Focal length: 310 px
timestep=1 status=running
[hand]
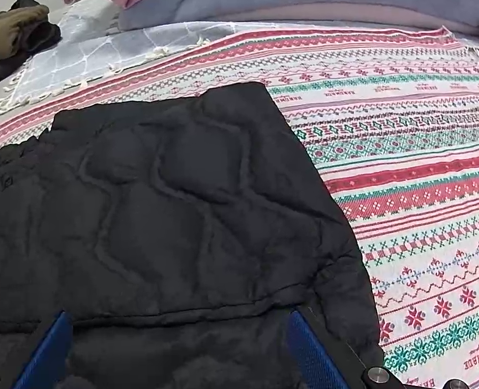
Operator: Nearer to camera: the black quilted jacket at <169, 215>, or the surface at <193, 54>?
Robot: the black quilted jacket at <169, 215>
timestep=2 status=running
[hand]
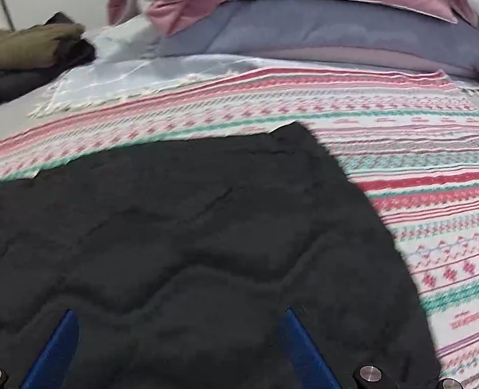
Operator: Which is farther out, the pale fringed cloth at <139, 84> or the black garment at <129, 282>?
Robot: the pale fringed cloth
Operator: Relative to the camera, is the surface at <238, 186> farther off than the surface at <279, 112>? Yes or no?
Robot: no
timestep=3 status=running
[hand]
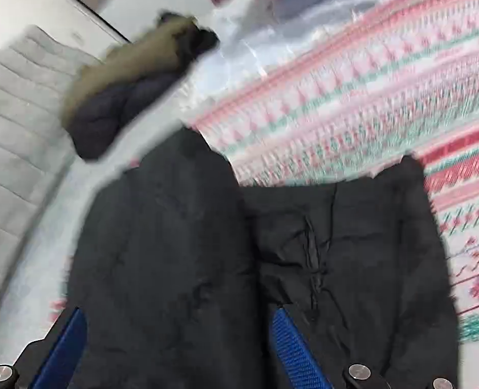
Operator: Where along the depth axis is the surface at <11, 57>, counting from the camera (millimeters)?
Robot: 1028 millimetres
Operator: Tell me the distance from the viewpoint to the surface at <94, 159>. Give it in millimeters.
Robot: 825 millimetres
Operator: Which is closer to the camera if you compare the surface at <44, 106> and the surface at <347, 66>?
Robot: the surface at <347, 66>
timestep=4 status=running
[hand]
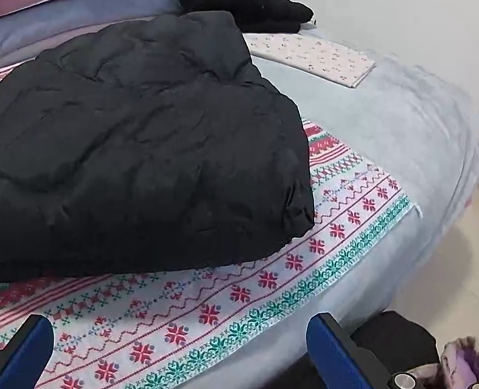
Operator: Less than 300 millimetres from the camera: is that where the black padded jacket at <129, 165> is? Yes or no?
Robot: yes
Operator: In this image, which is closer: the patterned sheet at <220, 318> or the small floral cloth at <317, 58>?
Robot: the patterned sheet
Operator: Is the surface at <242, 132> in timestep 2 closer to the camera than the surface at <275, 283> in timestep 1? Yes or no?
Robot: no
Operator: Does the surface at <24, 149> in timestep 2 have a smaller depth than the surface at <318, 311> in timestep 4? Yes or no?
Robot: no
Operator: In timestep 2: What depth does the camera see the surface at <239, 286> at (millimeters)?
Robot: 220 millimetres
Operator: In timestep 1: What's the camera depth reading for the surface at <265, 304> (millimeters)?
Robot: 181 millimetres
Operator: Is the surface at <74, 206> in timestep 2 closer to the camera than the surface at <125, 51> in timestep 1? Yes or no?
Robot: yes
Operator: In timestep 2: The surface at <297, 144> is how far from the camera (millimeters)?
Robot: 326 millimetres
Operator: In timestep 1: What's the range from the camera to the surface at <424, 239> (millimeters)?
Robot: 222 millimetres
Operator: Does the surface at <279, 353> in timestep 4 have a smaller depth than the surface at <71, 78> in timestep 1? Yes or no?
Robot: yes
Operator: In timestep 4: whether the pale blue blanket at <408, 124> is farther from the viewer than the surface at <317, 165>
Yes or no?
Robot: yes
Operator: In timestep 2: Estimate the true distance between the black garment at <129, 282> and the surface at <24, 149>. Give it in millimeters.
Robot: 392 millimetres
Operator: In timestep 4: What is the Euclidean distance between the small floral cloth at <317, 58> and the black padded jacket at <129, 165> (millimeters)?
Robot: 503 millimetres
